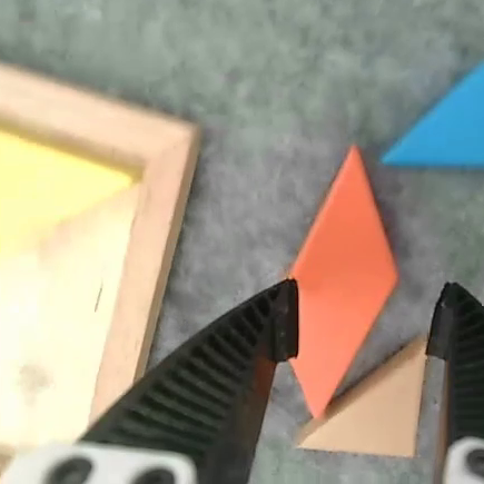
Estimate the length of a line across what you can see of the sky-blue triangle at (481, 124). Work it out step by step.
Real size ≈ 2.5 cm
Edges: (480, 168), (483, 62)
Size in pixels = sqrt((483 - 480)^2 + (168 - 62)^2) = 106 px
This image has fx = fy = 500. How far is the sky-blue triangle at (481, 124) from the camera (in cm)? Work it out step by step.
Distance from the camera = focal length * real size / size in pixels = 500 * 2.5 / 106 = 11.8 cm
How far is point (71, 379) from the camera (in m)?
0.146
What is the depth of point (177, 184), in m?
0.123
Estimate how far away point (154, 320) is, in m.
0.137
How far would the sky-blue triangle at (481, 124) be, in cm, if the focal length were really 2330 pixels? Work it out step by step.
Distance from the camera = focal length * real size / size in pixels = 2330 * 2.5 / 106 = 55.0 cm
